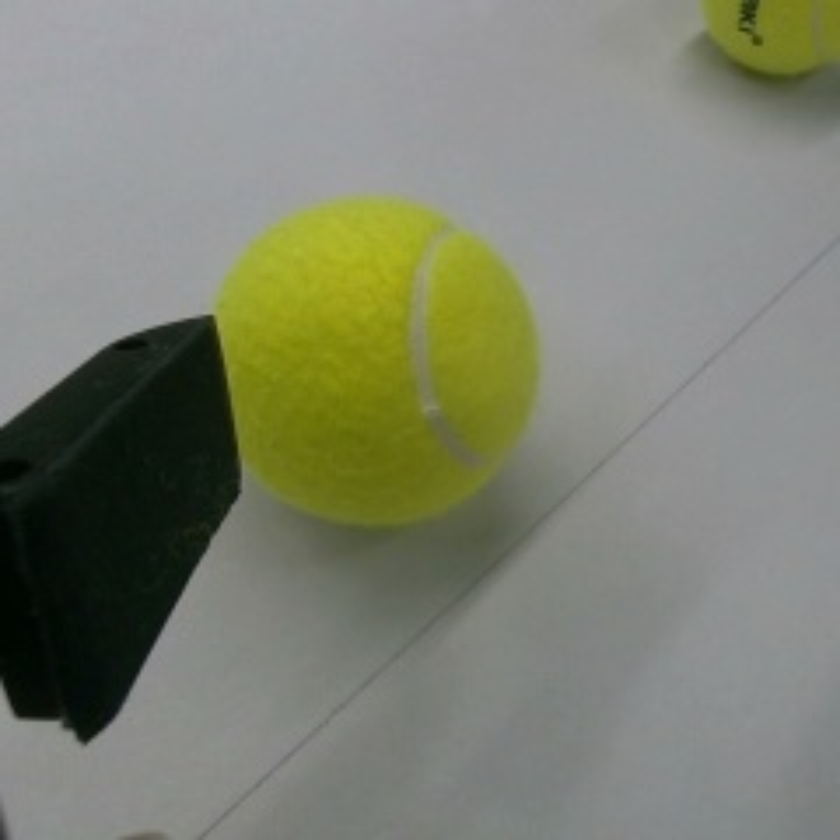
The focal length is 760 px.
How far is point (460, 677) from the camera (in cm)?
15.4
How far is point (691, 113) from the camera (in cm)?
26.7
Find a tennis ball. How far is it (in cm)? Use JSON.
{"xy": [372, 309], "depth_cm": 12.7}
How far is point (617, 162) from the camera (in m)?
0.249
